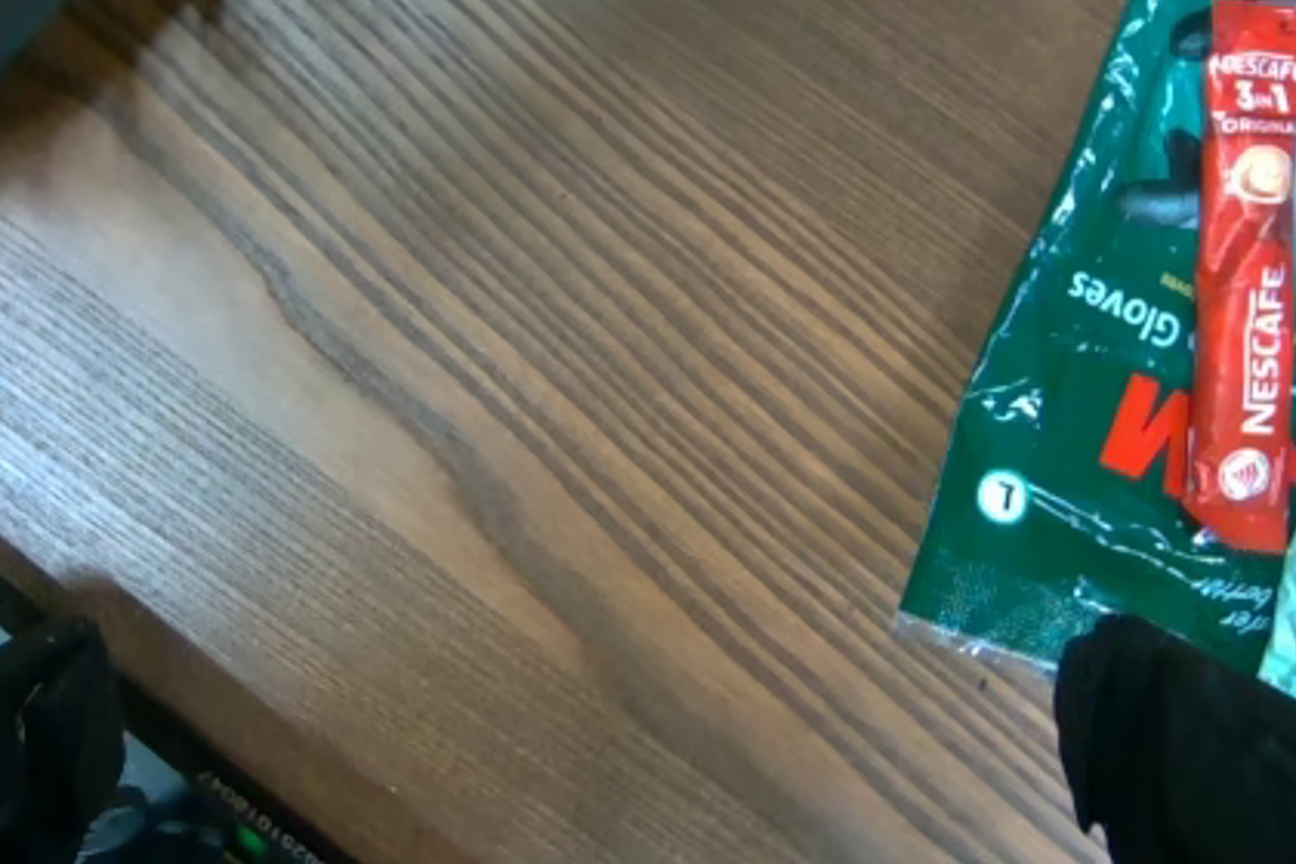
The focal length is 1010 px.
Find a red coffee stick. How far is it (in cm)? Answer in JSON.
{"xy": [1257, 72], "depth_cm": 28.1}
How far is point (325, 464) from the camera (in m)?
0.297
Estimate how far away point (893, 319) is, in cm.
30.0
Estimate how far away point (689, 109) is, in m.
0.302
